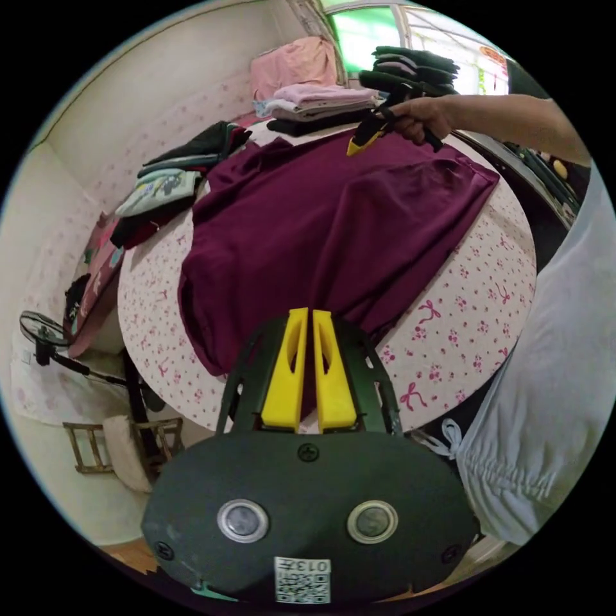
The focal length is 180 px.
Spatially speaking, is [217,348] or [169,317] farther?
[169,317]

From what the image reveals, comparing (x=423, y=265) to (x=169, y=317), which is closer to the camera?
(x=423, y=265)

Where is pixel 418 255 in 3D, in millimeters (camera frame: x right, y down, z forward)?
(151, -79, 218)

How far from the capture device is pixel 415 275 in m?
0.211

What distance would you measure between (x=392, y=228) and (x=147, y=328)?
19.61 inches

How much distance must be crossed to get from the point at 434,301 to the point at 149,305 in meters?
0.546

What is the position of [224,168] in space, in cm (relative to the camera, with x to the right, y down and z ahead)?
(-25.4, -42.8, 40.2)

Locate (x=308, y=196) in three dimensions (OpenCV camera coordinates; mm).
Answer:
(-3, -226, 312)

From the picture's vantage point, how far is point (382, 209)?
24.9cm

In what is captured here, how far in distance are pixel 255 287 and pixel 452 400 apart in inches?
11.96

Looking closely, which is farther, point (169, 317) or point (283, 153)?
point (283, 153)

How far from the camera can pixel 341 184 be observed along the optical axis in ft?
1.021

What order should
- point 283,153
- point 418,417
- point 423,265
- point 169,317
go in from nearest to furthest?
point 418,417
point 423,265
point 169,317
point 283,153

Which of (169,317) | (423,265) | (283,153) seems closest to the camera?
(423,265)

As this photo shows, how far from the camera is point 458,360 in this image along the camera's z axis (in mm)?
179

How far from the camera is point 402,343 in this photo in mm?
202

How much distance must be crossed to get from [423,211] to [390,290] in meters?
0.181

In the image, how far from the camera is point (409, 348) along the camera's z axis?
0.652ft

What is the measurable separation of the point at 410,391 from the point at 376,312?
104 mm

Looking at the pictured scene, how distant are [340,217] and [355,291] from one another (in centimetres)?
11.7

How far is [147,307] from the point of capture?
312mm

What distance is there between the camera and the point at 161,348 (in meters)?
0.267

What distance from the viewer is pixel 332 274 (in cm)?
22.4
